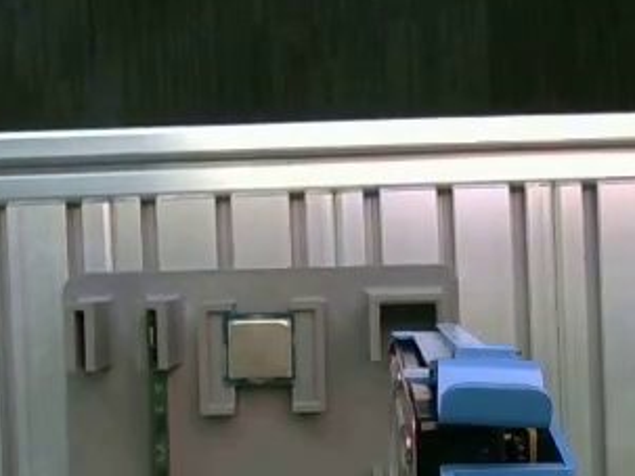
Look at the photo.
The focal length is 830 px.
Question: does pixel (617, 89) sit further than 850 millimetres away from the lens
[1] Yes
[2] No
Answer: 1

Question: What's the spatial distance between the grey parts fixture near (254, 468) and pixel (617, 89)?
[1] 674 millimetres
[2] 462 millimetres
[3] 983 millimetres
[4] 1434 millimetres
Answer: 3

Question: Find the distance between pixel (124, 137) and the camera.
[1] 309 millimetres
[2] 455 millimetres
Answer: 2

Question: how far is it pixel (432, 15) to pixel (246, 84)
[1] 295 millimetres
[2] 188 millimetres
Answer: 1

Question: Tell me the distance between the camera and the grey parts fixture near (254, 468).
[1] 199 millimetres
[2] 437 millimetres
Answer: 2

